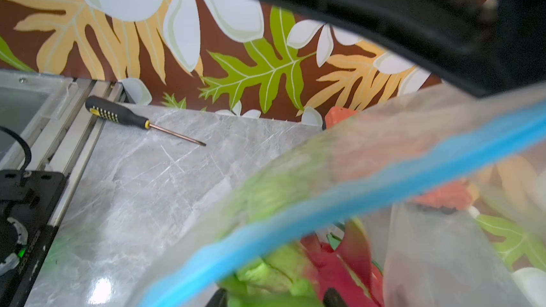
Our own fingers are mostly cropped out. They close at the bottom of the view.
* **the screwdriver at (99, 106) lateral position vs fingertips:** Left by 284 mm.
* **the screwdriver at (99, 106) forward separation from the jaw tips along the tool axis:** 290 mm.
